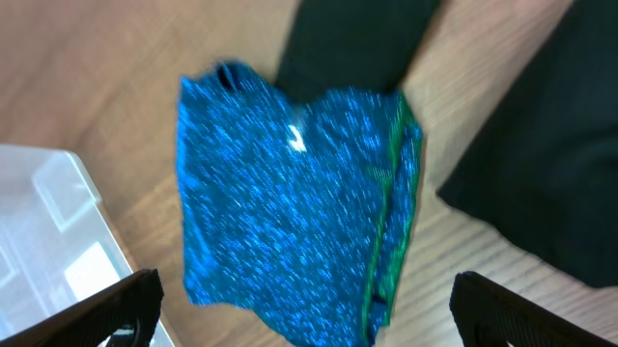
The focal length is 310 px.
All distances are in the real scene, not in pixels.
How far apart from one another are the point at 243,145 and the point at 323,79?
8.5cm

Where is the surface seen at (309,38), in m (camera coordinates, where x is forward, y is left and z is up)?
(0.253, -0.003, 0.109)

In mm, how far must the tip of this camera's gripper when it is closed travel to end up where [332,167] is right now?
153

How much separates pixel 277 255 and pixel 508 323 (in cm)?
20.8

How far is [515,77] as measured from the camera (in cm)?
21.8

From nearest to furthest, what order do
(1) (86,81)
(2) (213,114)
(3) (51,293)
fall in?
(2) (213,114)
(1) (86,81)
(3) (51,293)

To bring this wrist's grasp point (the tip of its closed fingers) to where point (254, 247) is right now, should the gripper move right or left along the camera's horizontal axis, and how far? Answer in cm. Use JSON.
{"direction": "left", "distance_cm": 4.4}

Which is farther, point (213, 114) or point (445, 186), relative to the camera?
point (213, 114)

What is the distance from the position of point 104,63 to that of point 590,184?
17.46 inches

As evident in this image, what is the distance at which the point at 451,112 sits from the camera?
233mm

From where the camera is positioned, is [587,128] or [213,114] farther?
[213,114]

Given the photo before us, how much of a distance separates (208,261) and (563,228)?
0.273 m

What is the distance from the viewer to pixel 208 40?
0.295 m

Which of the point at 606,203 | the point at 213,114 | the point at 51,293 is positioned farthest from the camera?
the point at 51,293

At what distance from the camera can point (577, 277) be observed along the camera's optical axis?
0.667 ft

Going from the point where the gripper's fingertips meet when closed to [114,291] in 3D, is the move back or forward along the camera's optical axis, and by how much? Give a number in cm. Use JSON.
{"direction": "back", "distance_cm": 2.0}

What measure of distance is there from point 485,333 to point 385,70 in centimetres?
19.8

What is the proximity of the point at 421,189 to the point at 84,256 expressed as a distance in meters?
0.379

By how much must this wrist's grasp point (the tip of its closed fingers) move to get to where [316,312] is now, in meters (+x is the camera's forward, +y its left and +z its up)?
(0.164, -0.008, -0.082)

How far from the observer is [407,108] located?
0.780ft

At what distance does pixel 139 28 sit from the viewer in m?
0.320

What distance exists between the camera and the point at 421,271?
0.811 feet

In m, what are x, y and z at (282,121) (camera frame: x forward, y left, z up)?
(0.254, 0.019, 0.041)

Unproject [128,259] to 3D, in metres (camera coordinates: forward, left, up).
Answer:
(0.342, 0.195, -0.097)

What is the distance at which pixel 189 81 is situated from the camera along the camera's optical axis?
279 mm

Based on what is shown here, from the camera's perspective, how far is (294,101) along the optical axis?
0.259 metres

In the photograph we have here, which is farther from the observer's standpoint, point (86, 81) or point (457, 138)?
point (86, 81)
